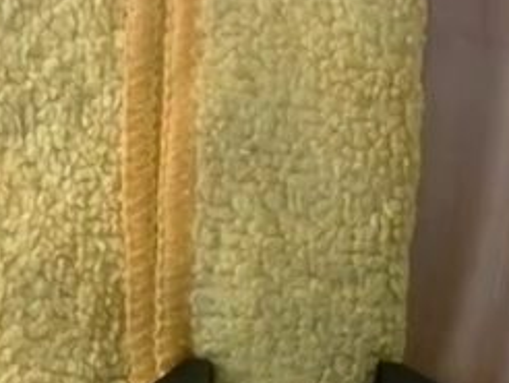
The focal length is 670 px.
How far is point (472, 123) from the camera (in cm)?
10.1
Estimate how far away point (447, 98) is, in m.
0.101
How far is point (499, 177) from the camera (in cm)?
10.1
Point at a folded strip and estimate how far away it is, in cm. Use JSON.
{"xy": [288, 348], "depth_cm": 10.1}
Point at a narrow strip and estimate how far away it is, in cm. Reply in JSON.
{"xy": [288, 170], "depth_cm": 10.1}
